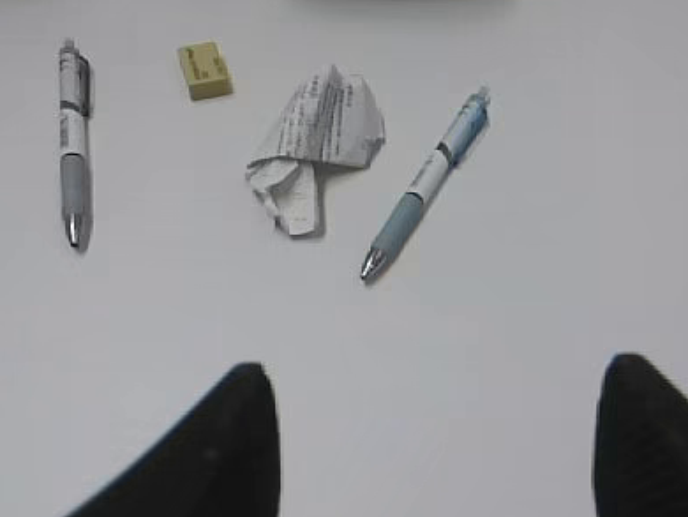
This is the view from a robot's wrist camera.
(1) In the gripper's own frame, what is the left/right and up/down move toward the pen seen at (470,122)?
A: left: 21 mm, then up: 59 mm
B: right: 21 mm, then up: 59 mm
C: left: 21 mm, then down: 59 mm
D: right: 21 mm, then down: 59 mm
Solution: D
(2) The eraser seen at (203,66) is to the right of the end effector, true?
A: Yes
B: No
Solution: B
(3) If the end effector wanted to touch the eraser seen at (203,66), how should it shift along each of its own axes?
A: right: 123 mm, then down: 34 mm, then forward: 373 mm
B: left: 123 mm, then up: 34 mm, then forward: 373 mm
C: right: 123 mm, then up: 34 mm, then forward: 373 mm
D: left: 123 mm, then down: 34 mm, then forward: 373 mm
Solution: D
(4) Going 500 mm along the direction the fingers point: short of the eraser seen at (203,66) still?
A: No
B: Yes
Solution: A
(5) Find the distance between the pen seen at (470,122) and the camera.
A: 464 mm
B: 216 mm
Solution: A
